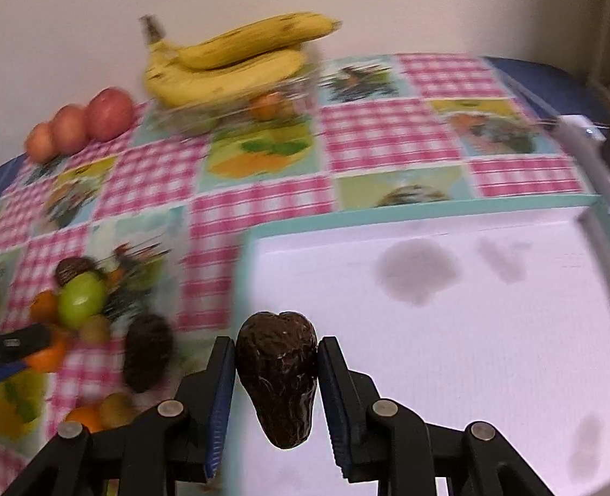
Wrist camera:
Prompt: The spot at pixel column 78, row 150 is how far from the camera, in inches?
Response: The distance from the camera to the spot at pixel column 78, row 150 is 16.1in.

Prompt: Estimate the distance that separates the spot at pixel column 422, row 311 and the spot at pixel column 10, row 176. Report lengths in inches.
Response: Going straight from the spot at pixel column 422, row 311 to the spot at pixel column 10, row 176 covers 28.0in.

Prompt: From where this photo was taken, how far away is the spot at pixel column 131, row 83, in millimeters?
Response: From the lens, the spot at pixel column 131, row 83 is about 427mm away.

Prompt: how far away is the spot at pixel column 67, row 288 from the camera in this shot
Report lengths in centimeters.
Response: The distance between the lens and the spot at pixel column 67, row 288 is 22.0cm.

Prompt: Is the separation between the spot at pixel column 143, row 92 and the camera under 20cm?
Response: Nope.

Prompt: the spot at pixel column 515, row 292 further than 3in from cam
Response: Yep.

